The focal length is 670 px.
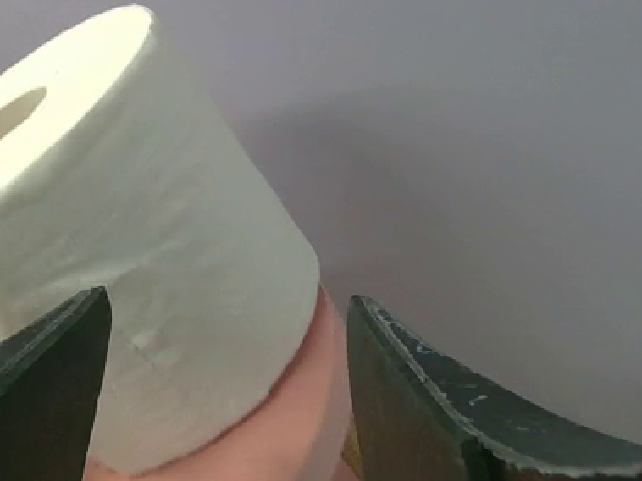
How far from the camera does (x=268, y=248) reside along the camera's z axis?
203 mm

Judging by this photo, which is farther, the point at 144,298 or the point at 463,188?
the point at 463,188

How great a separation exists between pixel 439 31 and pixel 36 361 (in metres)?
0.225

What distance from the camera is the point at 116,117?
0.156 m

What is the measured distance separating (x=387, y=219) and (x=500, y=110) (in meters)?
0.082

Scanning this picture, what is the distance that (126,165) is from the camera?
16.0cm

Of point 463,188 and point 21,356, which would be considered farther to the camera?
point 463,188

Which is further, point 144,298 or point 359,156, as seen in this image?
point 359,156

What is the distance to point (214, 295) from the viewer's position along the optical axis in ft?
0.606

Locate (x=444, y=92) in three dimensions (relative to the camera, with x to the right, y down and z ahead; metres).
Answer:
(0.053, -0.065, 0.294)

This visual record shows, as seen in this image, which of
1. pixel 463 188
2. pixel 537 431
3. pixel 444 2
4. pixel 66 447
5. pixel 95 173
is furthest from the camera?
pixel 463 188

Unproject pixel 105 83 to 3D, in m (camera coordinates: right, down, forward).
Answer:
(-0.053, -0.039, 0.159)

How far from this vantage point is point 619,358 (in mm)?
399

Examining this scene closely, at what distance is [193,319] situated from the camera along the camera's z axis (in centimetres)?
18.2

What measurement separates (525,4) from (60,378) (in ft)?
0.744

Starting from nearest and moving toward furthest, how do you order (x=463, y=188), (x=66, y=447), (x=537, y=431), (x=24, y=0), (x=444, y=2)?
(x=537, y=431) < (x=66, y=447) < (x=444, y=2) < (x=24, y=0) < (x=463, y=188)

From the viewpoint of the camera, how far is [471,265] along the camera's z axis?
0.364 m

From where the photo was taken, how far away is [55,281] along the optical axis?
0.516ft

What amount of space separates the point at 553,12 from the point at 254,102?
13.1 cm

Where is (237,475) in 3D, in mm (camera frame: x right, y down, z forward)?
(-24, 66, 186)

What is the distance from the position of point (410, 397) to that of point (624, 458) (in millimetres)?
34

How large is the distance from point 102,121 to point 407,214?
0.703ft

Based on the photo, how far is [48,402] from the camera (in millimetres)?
106
